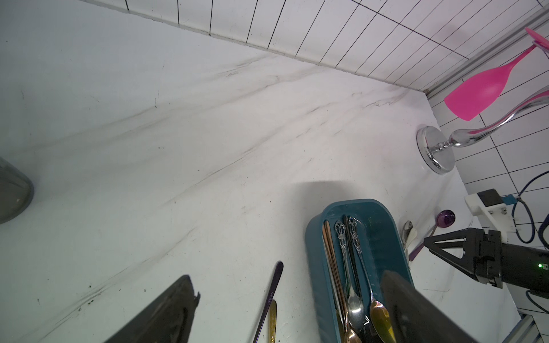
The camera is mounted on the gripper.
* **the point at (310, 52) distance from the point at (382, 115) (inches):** 10.4
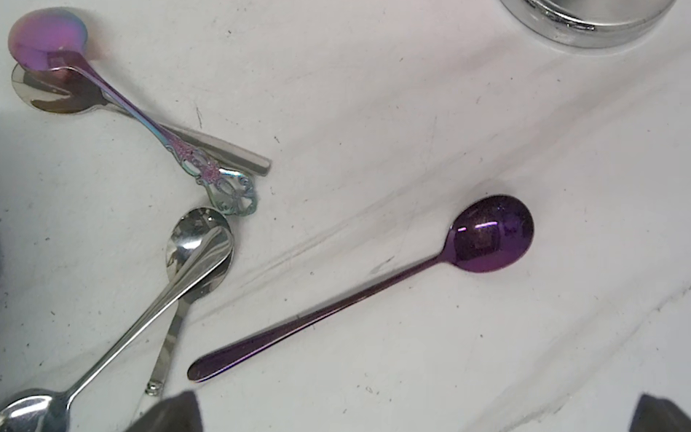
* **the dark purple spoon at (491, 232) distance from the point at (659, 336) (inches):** 4.6
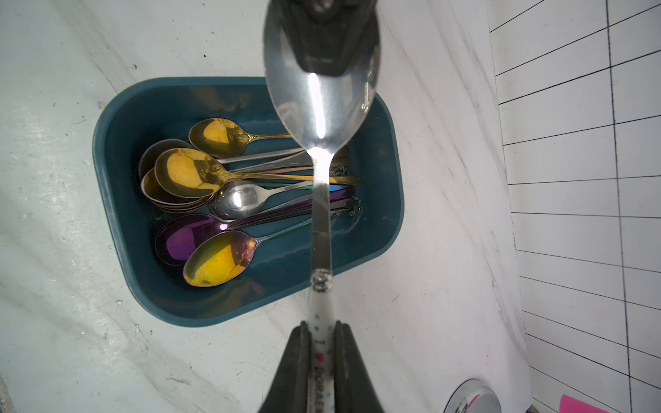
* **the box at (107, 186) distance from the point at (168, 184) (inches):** 1.6
